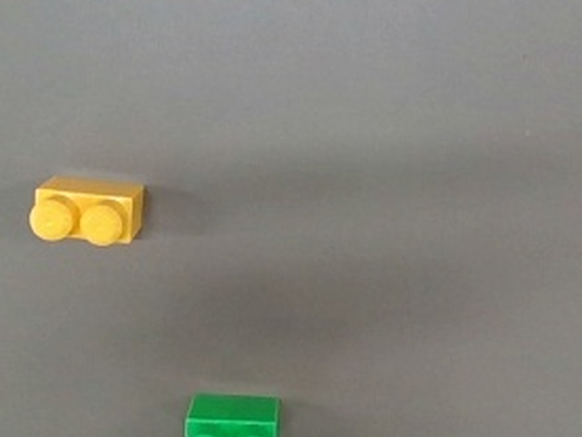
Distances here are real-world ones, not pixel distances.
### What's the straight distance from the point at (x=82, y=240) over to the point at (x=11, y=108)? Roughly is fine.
roughly 10 centimeters

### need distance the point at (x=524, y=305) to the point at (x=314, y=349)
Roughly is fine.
roughly 16 centimeters

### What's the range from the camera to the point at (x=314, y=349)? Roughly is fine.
roughly 60 centimeters

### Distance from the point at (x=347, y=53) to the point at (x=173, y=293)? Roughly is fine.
roughly 21 centimeters

